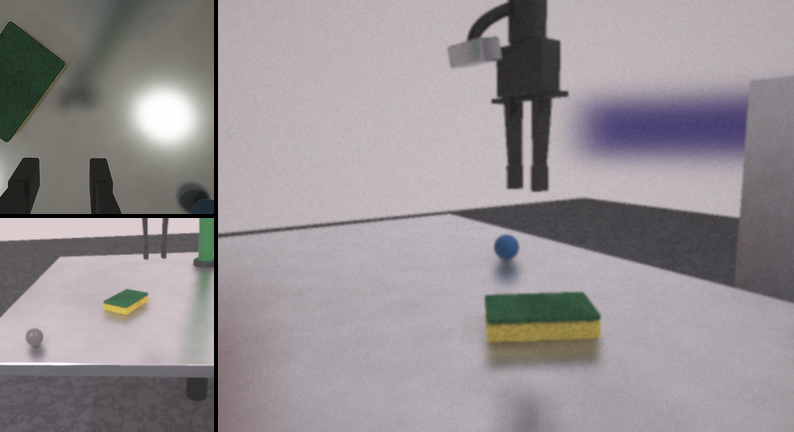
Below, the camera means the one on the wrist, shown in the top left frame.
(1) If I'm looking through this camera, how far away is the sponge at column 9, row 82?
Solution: Roughly 9.4in from the viewpoint.
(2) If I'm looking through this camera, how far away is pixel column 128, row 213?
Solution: Roughly 12.1in from the viewpoint.
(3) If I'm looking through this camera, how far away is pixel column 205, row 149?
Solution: Roughly 12.0in from the viewpoint.
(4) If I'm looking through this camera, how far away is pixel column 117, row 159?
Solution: Roughly 11.6in from the viewpoint.
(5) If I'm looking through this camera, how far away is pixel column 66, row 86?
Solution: Roughly 10.7in from the viewpoint.
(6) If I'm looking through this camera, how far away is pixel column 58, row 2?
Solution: Roughly 10.0in from the viewpoint.
